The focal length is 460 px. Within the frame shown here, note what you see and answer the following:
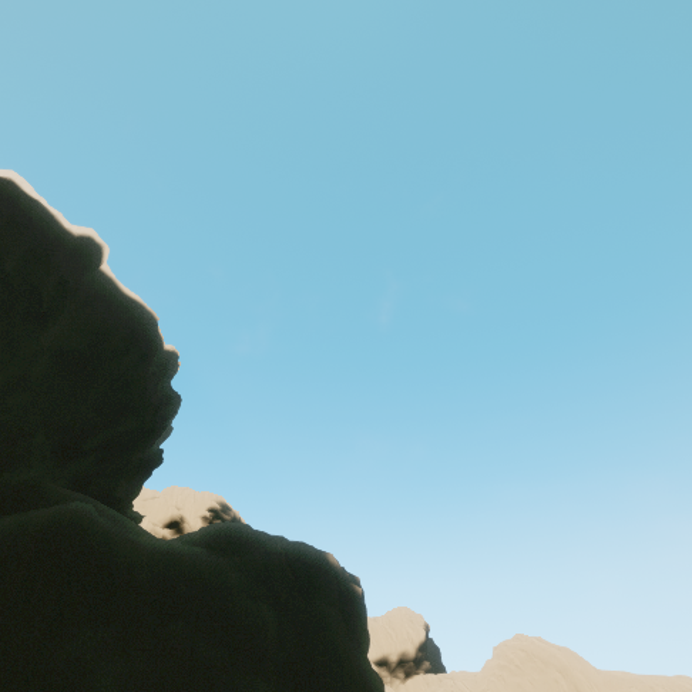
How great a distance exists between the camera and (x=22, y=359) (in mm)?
25533

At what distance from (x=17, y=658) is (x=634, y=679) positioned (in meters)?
71.7

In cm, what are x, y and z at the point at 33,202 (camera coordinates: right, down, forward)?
(-1981, -898, 2796)

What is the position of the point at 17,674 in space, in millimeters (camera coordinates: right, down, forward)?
(-11963, 11960, 15811)

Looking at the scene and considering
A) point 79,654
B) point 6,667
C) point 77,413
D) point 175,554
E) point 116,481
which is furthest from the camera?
point 116,481

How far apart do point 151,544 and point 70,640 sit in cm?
623

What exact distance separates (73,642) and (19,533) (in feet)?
17.0

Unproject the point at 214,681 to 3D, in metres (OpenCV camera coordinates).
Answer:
(-4.72, 11.93, 15.78)

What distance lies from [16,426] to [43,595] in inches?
394

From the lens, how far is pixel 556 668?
2502 inches

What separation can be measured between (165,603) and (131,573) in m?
2.31

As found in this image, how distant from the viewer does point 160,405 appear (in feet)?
121

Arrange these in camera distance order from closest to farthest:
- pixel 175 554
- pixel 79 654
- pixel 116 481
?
pixel 79 654
pixel 175 554
pixel 116 481

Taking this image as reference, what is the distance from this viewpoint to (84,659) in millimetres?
17459

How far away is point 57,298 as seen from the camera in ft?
95.7

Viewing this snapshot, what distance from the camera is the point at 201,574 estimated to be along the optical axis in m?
21.5

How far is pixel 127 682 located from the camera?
15.8 metres

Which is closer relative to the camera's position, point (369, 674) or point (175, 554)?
point (369, 674)

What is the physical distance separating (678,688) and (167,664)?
67.9m

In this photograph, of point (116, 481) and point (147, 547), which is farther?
point (116, 481)

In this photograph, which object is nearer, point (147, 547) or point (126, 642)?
point (126, 642)

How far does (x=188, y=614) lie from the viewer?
19201mm

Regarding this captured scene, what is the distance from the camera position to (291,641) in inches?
762
